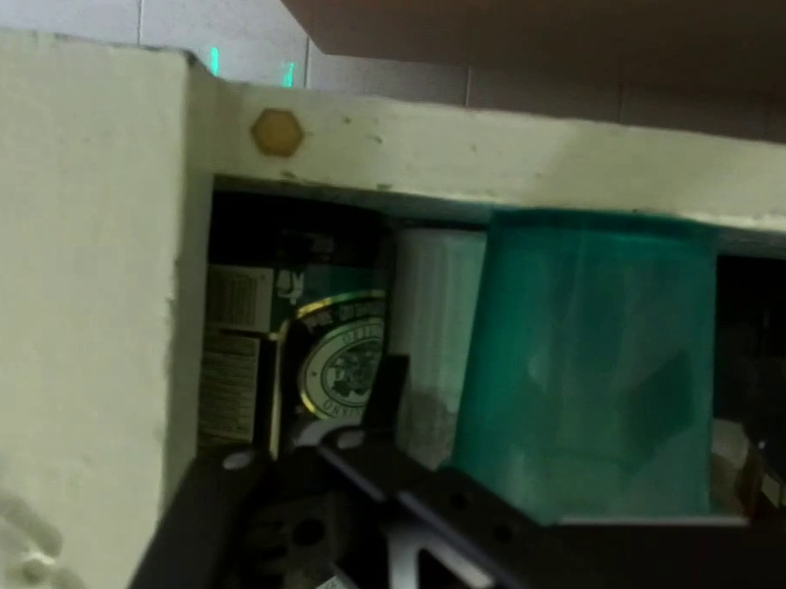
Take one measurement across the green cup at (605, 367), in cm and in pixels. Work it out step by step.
True size ~ 6.8 cm
Edge pixels: (467, 364), (712, 370)
Size in the image = sqrt((712 - 467)**2 + (370 - 364)**2) = 245 px
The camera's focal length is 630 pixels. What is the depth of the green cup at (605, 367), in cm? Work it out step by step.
Distance from the camera = focal length * true size / size in the image = 630 * 6.8 / 245 = 17.5 cm
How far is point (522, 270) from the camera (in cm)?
16.9
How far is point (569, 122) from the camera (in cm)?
15.2
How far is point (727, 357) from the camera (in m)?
0.296
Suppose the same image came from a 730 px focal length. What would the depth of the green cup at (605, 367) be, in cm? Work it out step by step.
Distance from the camera = focal length * true size / size in the image = 730 * 6.8 / 245 = 20.3 cm
